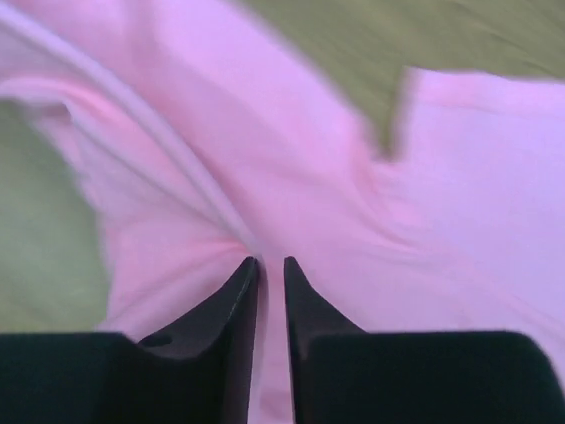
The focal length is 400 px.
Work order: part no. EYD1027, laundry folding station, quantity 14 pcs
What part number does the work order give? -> EYD1027
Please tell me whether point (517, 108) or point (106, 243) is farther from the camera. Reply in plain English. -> Point (517, 108), it's more distant.
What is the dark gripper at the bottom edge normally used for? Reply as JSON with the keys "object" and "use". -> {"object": "gripper", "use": "grasping and holding things"}
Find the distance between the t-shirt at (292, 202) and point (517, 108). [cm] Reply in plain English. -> Somewhere around 17.0cm.
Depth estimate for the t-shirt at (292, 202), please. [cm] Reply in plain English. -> Close to 23.3cm.
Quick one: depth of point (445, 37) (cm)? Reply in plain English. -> The camera is 26.5cm from point (445, 37).
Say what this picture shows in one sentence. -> A blurry close-up shows a piece of pink cloth spread on a greenish-brown surface, with the dark jaws of a gripper at the bottom edge.
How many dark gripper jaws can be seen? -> Two jaws
